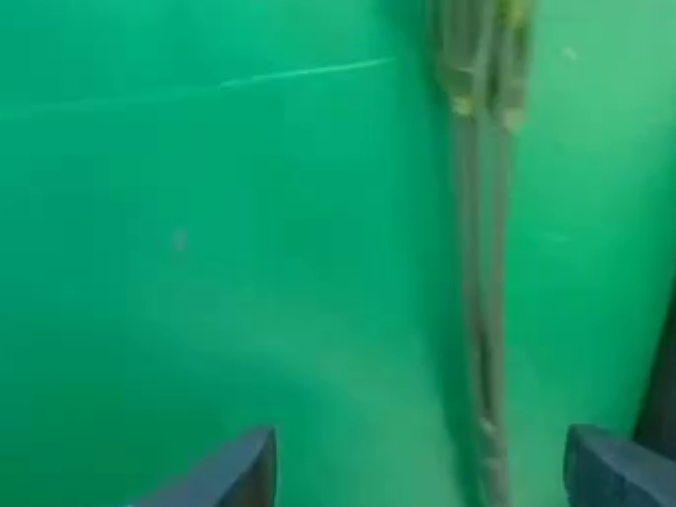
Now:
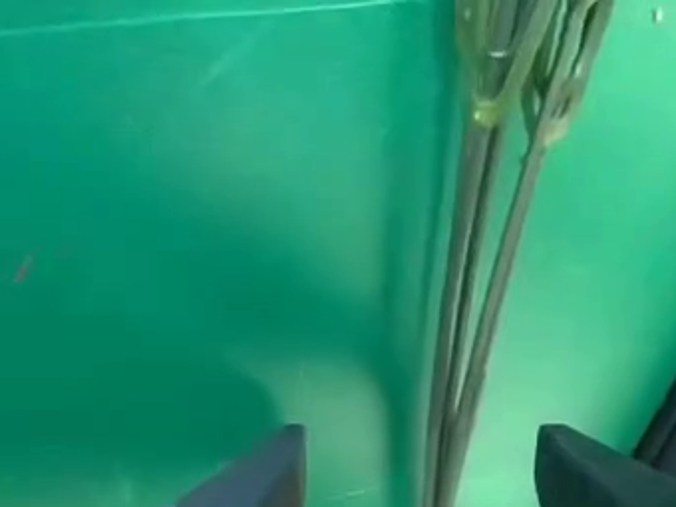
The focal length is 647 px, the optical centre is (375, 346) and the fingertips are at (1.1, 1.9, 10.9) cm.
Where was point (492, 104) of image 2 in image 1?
[467, 101]
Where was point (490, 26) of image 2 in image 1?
[453, 48]
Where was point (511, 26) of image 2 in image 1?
[469, 46]
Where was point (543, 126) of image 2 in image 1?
[503, 113]
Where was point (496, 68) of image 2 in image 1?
[465, 78]
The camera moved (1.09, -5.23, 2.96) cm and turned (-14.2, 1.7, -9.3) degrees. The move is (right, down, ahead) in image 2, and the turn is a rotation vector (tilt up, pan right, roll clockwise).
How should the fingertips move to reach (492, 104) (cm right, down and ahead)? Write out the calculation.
Match in image 1: (467, 101)
Lens distortion: small
Without the rotation = (467, 101) rotated by (14.2, -1.7, 9.3) degrees = (516, -83)
Disparity in y = -83 - 104 = -187 px
Pixels from centre = -83 - 346 = -429 px
Depth = (focal length * move down - pixels from centre * move ahead) / disparity = (647 * (-5.23) - (-429) * 2.96) / (-187) = (-3383.81 - (-1269.84)) / (-187) = -2113.97 / (-187) = 11.3 cm
Right of the camera = (x - centre x) * depth / focal length = (492 - 375) * 11.3 / 647 = 2.0 cm
Down from the camera = (y - centre y) * depth / focal length = (104 - 346) * 11.3 / 647 = -4.2 cm
From the fingertips = (right, down, depth) - fingertips = (2.0, -4.2, 11.3) - (1.1, 1.9, 10.9) = (0.9, -6.1, 0.4) cm
Between the fingers? no
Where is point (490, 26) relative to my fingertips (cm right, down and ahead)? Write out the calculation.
Match in image 1: (453, 48)
Lens distortion: small
Without the rotation = (453, 48) rotated by (14.2, -1.7, 9.3) degrees = (514, -155)
Disparity in y = -155 - 26 = -181 px
Pixels from centre = -155 - 346 = -501 px
Depth = (focal length * move down - pixels from centre * move ahead) / disparity = (647 * (-5.23) - (-501) * 2.96) / (-181) = (-3383.81 - (-1482.96)) / (-181) = -1900.85 / (-181) = 10.5 cm
Right of the camera = (x - centre x) * depth / focal length = (490 - 375) * 10.5 / 647 = 1.9 cm
Down from the camera = (y - centre y) * depth / focal length = (26 - 346) * 10.5 / 647 = -5.2 cm
From the fingertips = (right, down, depth) - fingertips = (1.9, -5.2, 10.5) - (1.1, 1.9, 10.9) = (0.8, -7.1, -0.4) cm
Between the fingers? no
